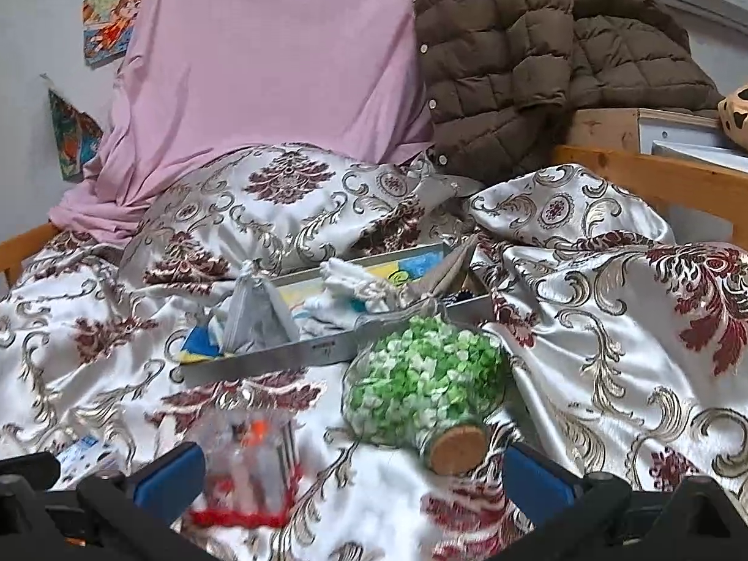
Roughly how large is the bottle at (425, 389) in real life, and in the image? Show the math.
True size: about 12.1 cm
Edges: (400, 449), (453, 324)
Size in the image = sqrt((453 - 400)^2 + (449 - 324)^2) = 136 px
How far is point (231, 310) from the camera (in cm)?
47.0
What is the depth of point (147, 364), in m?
0.54
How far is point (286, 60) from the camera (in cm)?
107.2
